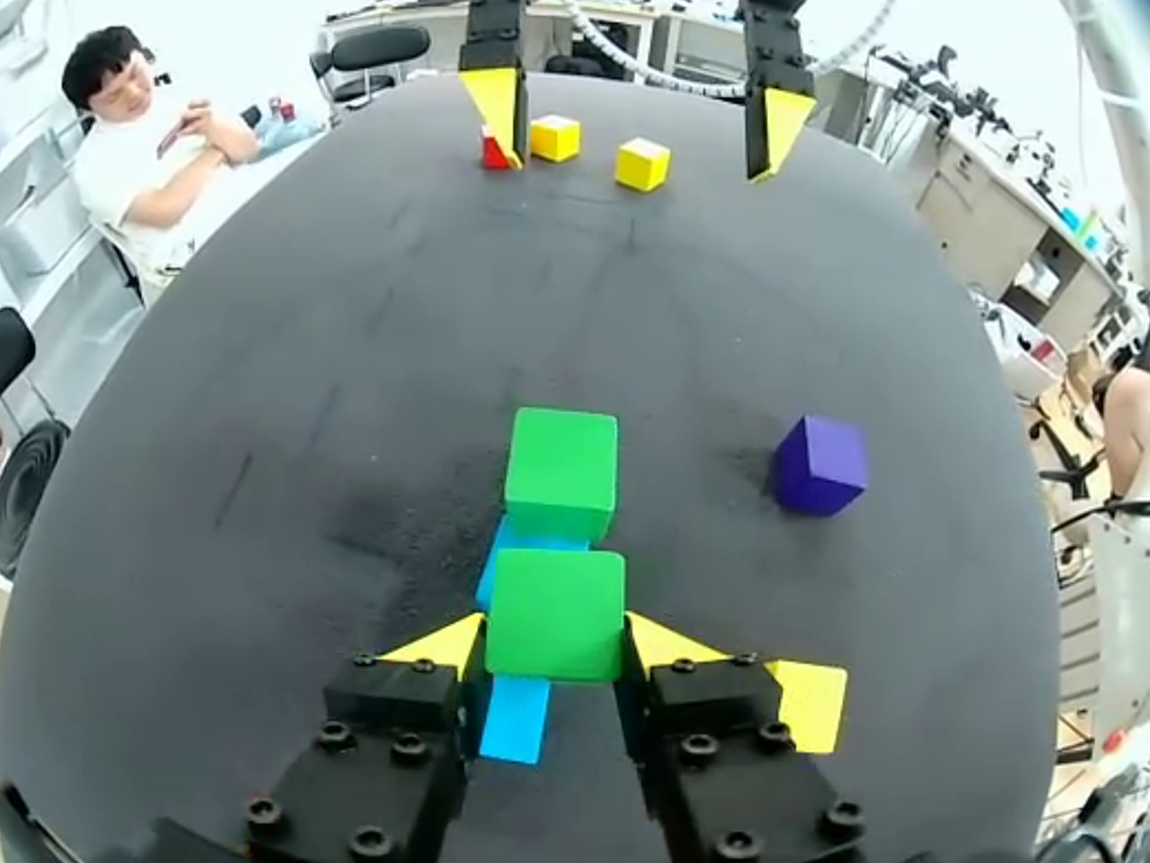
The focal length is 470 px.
<question>Does the purple cube near (x=819, y=468) fail to be farther from the lens than the green cube near (x=558, y=600)?</question>
<answer>no</answer>
<question>Should I advise someone starting from the green cube near (x=558, y=600) to search to the right in the image for the purple cube near (x=819, y=468)?</question>
<answer>yes</answer>
<question>If you cropped rows off the bottom of the photo one at a time, which of the purple cube near (x=819, y=468) or the yellow cube near (x=642, y=167) would disappear first?</question>
<answer>the purple cube</answer>
<question>Pick the item nearer the photo's right edge: the yellow cube near (x=642, y=167) or the purple cube near (x=819, y=468)?</question>
<answer>the purple cube</answer>
